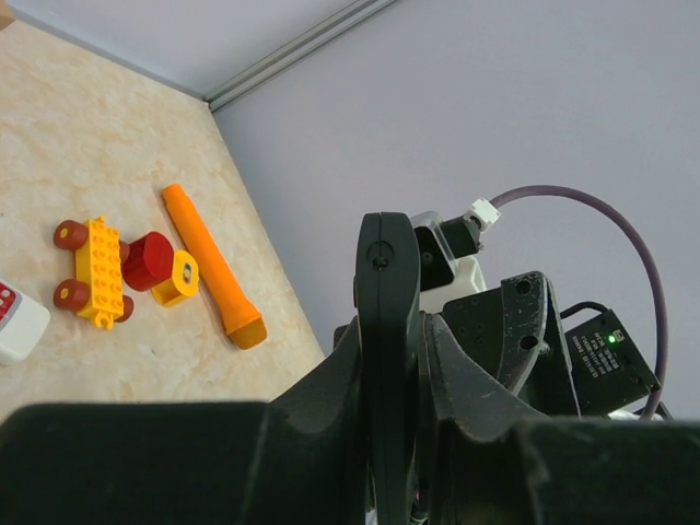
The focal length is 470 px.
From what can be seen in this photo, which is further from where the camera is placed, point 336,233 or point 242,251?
point 336,233

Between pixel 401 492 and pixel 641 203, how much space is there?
798 millimetres

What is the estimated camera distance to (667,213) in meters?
0.72

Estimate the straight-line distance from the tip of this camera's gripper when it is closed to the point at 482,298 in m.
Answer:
0.12

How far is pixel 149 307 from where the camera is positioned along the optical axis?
53.7 cm

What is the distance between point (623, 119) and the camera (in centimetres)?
73.9

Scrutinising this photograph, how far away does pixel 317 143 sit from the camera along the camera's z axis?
90.0 cm

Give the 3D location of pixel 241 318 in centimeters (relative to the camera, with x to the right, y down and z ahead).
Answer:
(-13.6, 7.2, 61.9)

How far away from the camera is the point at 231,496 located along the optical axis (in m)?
0.03

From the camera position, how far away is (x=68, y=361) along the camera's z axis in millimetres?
425

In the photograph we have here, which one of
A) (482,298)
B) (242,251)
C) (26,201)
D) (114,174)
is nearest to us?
(482,298)

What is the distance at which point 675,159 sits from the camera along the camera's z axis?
0.72 m

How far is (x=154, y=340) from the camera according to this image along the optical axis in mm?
521

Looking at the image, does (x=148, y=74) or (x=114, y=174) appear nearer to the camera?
(x=114, y=174)

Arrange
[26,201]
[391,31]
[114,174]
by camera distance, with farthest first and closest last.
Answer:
[391,31] → [114,174] → [26,201]

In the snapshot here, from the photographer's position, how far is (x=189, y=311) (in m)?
0.59

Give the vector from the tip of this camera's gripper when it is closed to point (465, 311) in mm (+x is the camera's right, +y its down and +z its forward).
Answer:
(47, 7, 104)

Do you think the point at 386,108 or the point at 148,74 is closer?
the point at 148,74

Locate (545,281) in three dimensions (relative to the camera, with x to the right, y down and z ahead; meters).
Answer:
(0.098, 0.010, 0.228)

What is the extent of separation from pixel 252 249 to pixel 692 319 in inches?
29.08

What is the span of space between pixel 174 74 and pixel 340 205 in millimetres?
353

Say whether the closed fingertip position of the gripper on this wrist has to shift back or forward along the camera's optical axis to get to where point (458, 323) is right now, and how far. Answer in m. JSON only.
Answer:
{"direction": "forward", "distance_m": 0.104}

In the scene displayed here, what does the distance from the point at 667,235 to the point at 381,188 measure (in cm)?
49.6

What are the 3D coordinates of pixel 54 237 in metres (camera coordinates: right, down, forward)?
(-0.273, -0.023, 0.467)

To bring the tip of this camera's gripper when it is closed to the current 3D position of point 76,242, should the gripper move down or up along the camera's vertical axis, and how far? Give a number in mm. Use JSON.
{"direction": "up", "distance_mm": 38}

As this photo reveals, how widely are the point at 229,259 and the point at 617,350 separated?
57.3 cm

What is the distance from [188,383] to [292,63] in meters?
0.63
